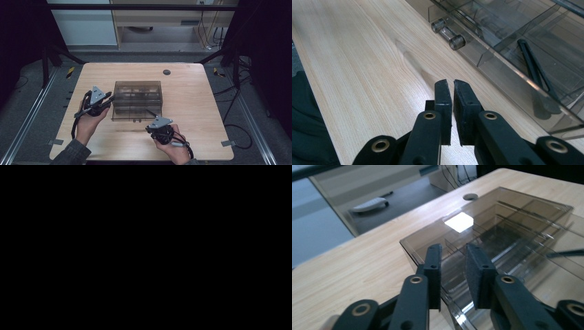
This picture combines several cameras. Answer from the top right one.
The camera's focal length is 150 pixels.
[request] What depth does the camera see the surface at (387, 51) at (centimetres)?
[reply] 22.3 centimetres
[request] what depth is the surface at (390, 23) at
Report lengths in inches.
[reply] 10.0 inches
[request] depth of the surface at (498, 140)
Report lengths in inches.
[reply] 2.1 inches
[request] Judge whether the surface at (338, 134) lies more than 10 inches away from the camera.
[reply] No
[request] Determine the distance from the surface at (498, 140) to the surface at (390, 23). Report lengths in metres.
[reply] 0.254 metres
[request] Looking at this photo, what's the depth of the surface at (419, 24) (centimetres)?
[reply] 25.6 centimetres
